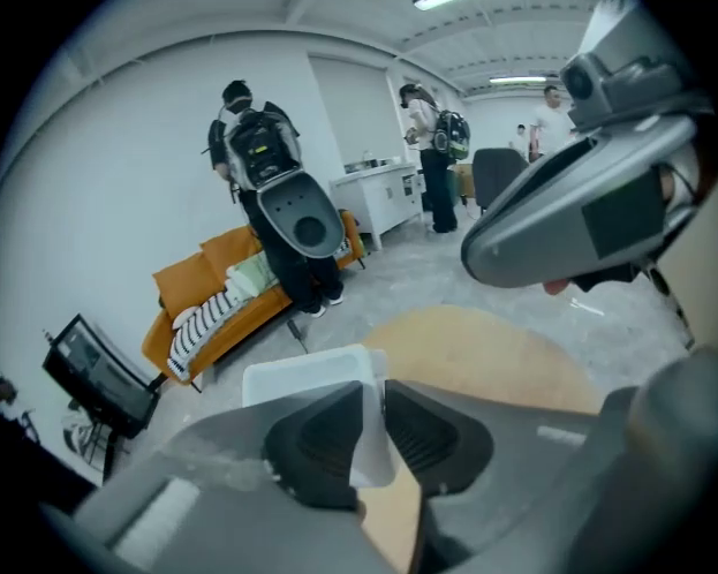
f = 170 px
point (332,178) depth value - 1.7 m
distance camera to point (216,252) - 1.1 m
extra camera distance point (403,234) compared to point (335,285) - 0.7 m
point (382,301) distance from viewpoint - 1.1 m
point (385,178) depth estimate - 1.6 m
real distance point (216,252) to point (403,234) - 1.8 m
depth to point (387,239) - 2.0 m
